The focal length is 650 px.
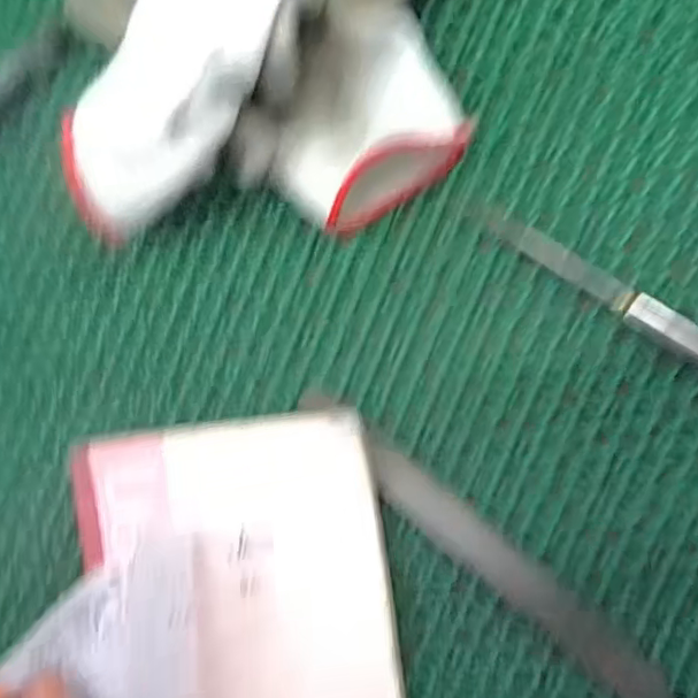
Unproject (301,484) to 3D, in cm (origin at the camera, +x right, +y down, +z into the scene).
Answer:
(-2.2, 6.4, 30.5)

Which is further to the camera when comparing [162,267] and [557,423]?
[162,267]

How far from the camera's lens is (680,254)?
0.935ft

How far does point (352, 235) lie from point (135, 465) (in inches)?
6.11

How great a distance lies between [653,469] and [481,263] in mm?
119

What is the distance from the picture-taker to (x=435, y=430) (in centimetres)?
30.3

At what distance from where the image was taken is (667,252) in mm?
286

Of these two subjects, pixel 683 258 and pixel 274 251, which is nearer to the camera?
pixel 683 258

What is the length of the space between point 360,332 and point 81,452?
0.152m

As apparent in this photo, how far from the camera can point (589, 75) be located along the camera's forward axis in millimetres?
292

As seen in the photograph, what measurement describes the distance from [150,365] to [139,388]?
0.041 feet

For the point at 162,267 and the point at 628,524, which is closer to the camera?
the point at 628,524

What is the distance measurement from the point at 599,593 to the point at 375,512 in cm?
10.7

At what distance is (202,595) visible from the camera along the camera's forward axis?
317 mm

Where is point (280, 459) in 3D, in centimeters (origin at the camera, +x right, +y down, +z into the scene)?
(-3.3, 5.2, 30.9)

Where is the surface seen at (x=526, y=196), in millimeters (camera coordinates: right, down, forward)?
(81, -69, 297)

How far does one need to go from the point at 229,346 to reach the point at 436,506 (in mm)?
126

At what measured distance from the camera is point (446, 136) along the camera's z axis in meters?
0.276

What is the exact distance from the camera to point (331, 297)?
31.6cm

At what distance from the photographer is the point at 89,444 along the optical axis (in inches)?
12.80

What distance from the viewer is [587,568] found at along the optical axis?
0.949 ft
